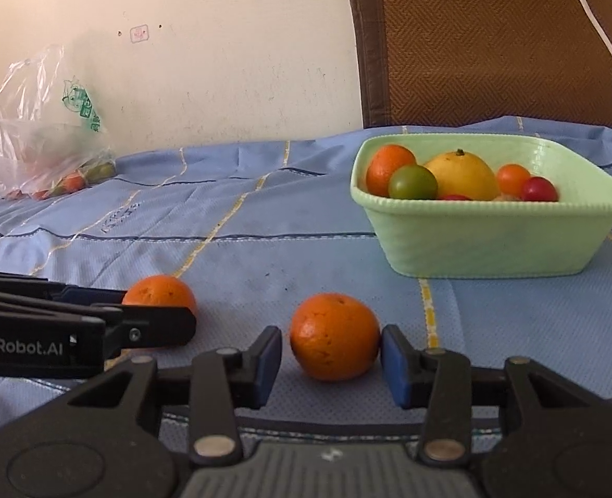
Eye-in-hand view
Do you think the surface at (x=423, y=241) or the surface at (x=412, y=131) is closer to the camera?
The surface at (x=423, y=241) is in front.
Say the depth of the surface at (x=408, y=414).
Its depth is about 0.138 metres.
Is the surface at (x=450, y=283) more than 0.43 metres from where the picture was taken? (Y/N)
N.
What is the distance between the camera and the surface at (x=416, y=32)?
Estimated at 0.393 metres.
